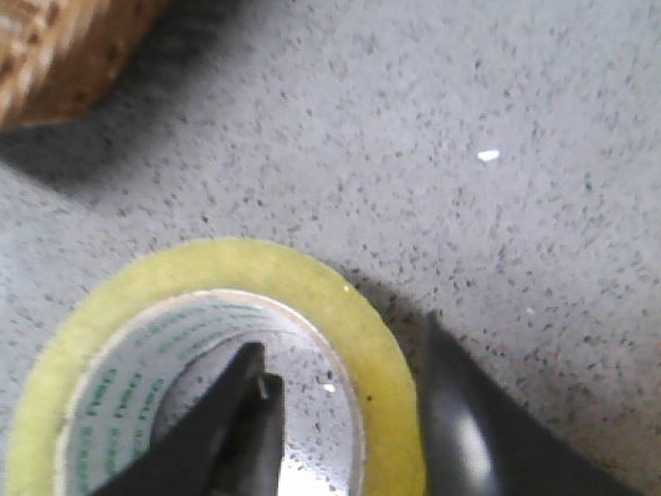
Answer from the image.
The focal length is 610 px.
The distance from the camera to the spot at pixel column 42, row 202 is 9.5 in.
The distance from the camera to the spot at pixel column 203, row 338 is 8.1 in.
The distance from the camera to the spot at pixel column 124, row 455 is 7.3 in.
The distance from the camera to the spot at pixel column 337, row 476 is 7.7 in.
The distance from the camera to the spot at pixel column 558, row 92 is 8.6 in.
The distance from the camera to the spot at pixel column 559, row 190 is 8.2 in.
